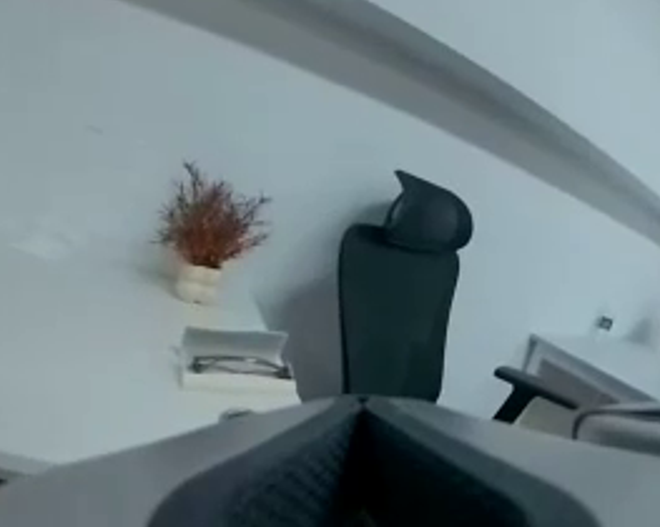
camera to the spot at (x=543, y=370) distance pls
about 133.5 cm
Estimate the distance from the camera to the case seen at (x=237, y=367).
about 53.6 cm
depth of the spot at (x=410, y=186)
about 78.1 cm
